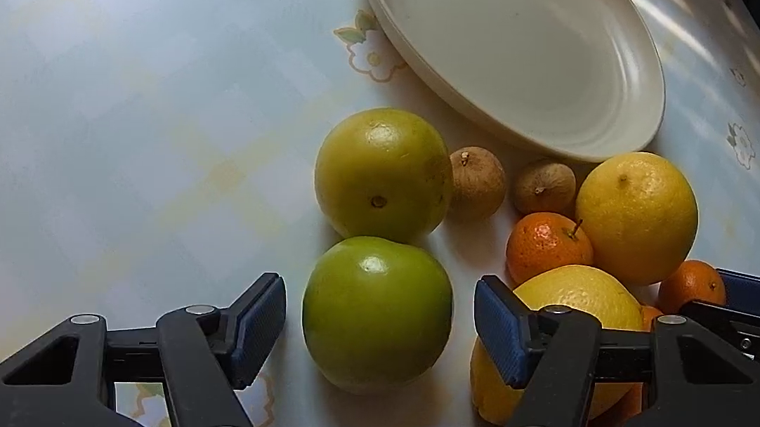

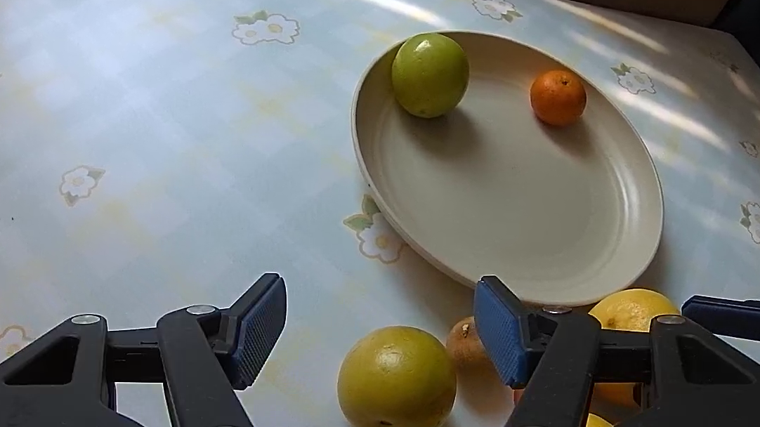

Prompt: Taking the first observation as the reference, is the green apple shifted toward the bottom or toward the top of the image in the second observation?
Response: toward the top

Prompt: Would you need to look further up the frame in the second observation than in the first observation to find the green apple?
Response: yes

